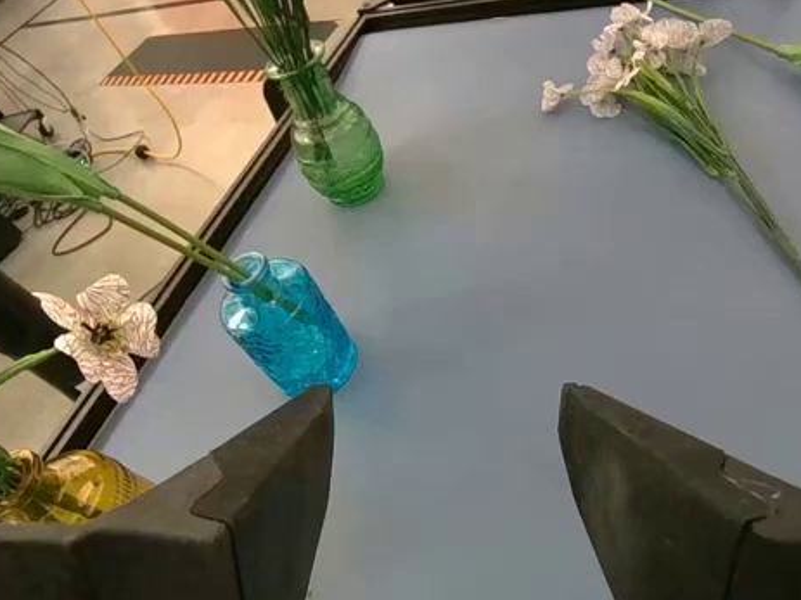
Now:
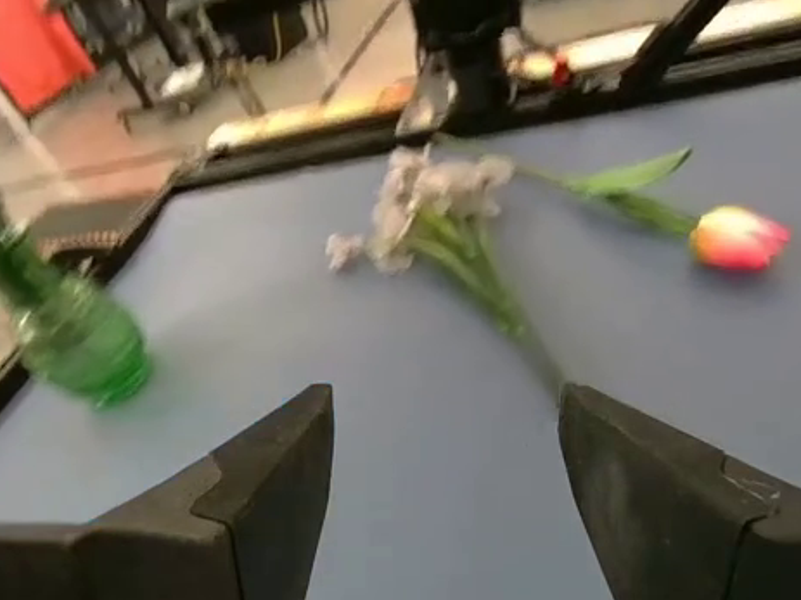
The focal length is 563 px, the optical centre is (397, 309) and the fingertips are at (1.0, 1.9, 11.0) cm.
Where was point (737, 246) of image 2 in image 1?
out of view
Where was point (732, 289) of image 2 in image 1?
out of view
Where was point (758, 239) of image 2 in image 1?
out of view
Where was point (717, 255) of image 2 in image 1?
out of view
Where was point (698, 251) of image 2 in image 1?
out of view
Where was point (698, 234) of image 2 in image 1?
out of view
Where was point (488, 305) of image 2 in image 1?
[701, 153]
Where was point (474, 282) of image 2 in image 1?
[691, 133]
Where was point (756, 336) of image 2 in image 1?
out of view
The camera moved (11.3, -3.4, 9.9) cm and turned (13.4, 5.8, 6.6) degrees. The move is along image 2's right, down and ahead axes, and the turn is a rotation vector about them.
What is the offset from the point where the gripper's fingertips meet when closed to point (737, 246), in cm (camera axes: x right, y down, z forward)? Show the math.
In image 1: out of view, so can't triangulate
Depth by eye ≈ 29.9 cm
Right of the camera ≈ 18.3 cm
Down from the camera ≈ -3.4 cm
From the fingertips = (right, down, depth) − fingertips = (18.3, -3.4, 29.9) − (1.0, 1.9, 11.0) = (17.3, -5.3, 18.9) cm
Between the fingers? no
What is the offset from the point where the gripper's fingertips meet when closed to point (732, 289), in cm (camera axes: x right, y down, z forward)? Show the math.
In image 1: out of view, so can't triangulate
Depth by eye ≈ 30.7 cm
Right of the camera ≈ 18.5 cm
Down from the camera ≈ -1.1 cm
From the fingertips = (right, down, depth) − fingertips = (18.5, -1.1, 30.7) − (1.0, 1.9, 11.0) = (17.5, -3.0, 19.7) cm
Between the fingers? no
